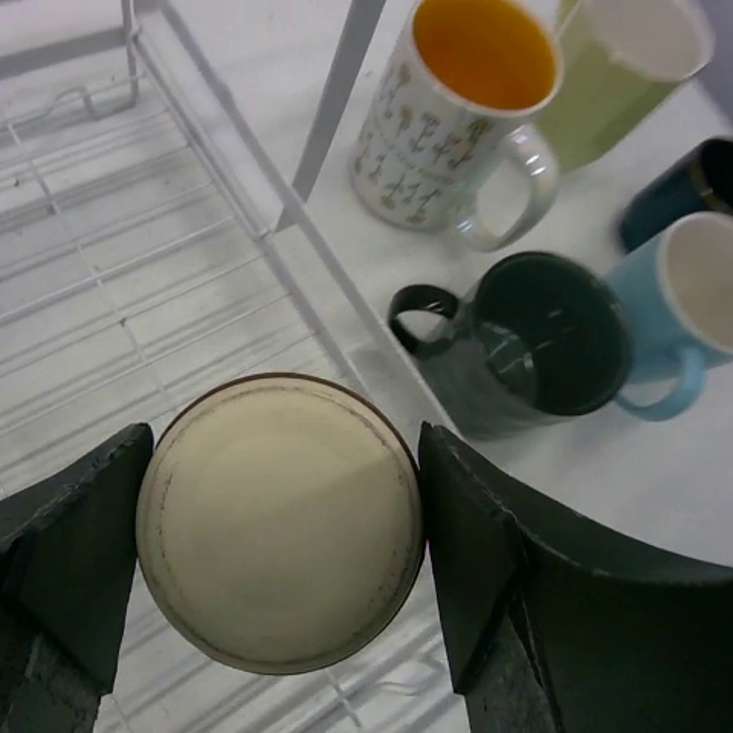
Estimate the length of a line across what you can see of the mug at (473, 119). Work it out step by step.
Actual size ≈ 9.2 cm
Opposite edges: (379, 91), (540, 139)
Size in the image = √((540 - 379)² + (139 - 91)²) = 168 px
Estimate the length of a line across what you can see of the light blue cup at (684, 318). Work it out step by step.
Actual size ≈ 7.4 cm
Opposite edges: (632, 254), (720, 363)
Size in the image = √((720 - 632)² + (363 - 254)²) = 140 px
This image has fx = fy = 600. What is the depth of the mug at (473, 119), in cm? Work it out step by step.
Depth = focal length · actual size / size in the image = 600 · 9.2 / 168 = 32.9 cm
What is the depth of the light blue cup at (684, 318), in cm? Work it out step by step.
Depth = focal length · actual size / size in the image = 600 · 7.4 / 140 = 31.7 cm
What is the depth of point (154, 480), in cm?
12.4
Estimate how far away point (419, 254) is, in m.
0.40
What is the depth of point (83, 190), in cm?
36.5
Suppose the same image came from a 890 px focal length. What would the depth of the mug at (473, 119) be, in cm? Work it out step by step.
Depth = focal length · actual size / size in the image = 890 · 9.2 / 168 = 48.7 cm
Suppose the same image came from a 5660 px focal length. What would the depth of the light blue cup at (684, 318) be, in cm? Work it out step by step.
Depth = focal length · actual size / size in the image = 5660 · 7.4 / 140 = 299.2 cm
